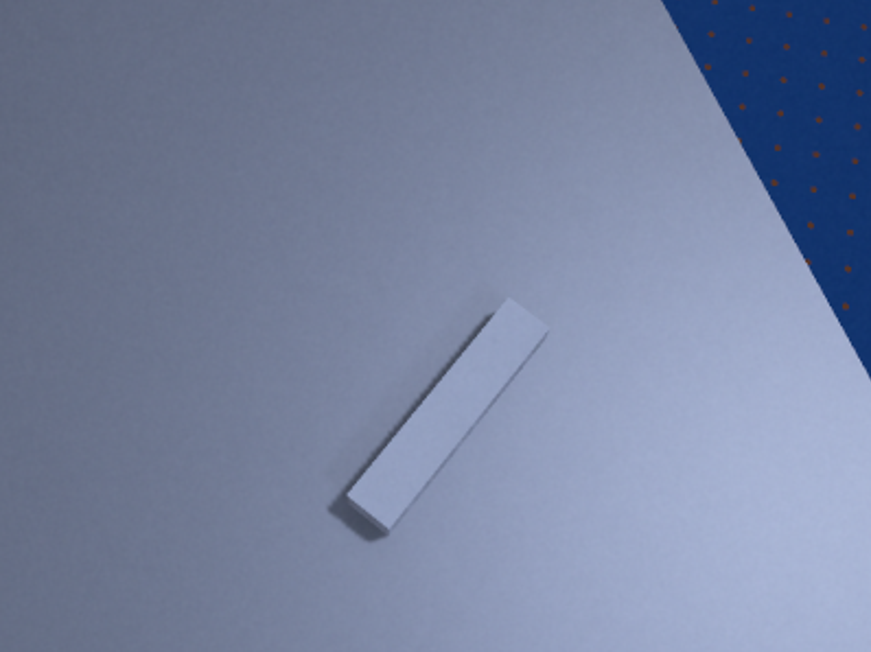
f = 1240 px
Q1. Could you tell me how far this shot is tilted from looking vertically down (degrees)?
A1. 19°

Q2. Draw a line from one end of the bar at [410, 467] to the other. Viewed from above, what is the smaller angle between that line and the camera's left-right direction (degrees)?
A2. 52°

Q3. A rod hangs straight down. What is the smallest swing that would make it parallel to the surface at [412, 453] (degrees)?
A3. 90°

